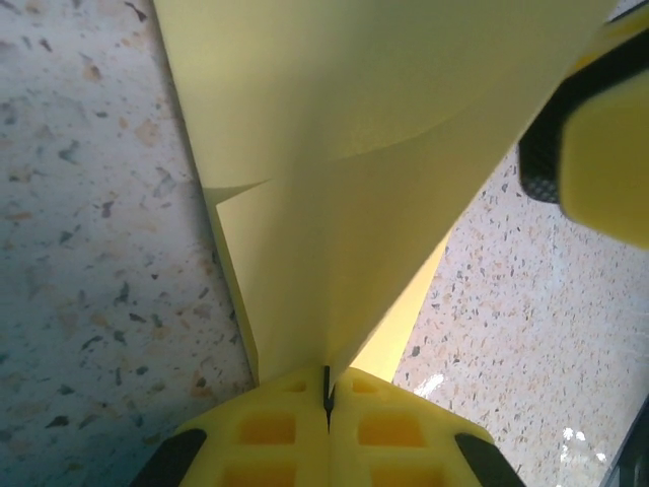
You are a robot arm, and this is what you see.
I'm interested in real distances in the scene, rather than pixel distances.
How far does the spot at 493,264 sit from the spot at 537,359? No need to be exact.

3 in

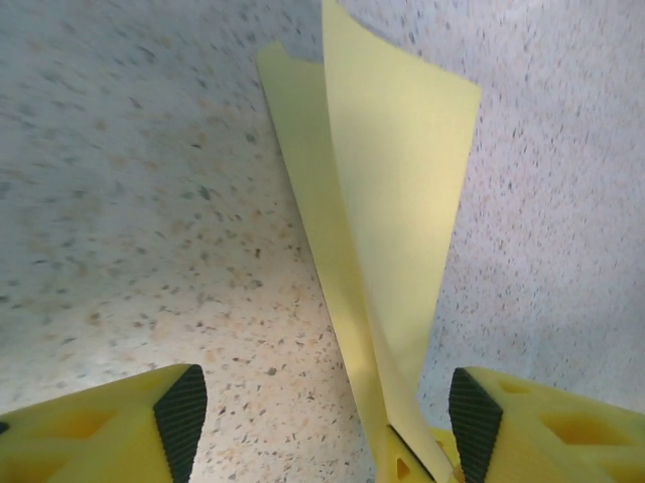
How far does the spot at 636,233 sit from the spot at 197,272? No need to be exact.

17 in

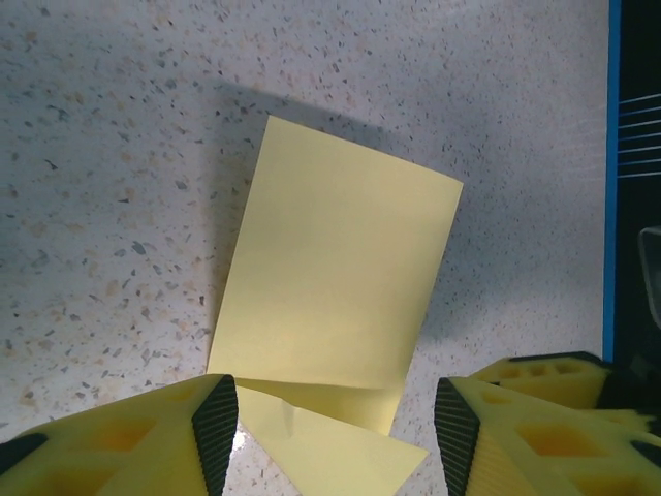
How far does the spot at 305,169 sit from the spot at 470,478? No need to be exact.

4 in

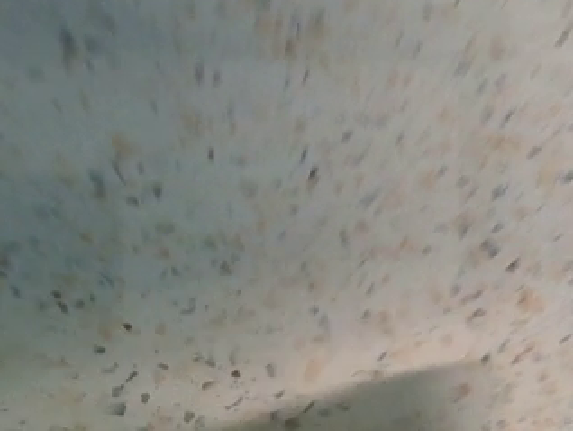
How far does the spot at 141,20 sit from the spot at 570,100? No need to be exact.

4 in

